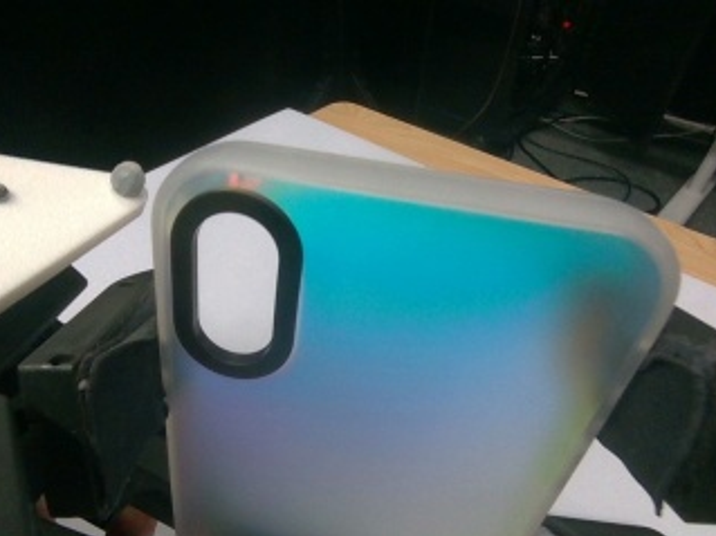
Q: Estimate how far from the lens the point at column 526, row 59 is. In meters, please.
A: 1.618 m
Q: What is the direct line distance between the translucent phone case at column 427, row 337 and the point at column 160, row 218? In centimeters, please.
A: 4.0 cm
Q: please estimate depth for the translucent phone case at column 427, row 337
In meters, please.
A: 0.069 m
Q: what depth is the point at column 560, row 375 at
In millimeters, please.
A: 72 mm
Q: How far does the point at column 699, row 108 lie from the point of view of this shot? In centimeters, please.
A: 175.6 cm
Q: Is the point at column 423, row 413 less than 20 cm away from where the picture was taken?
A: yes
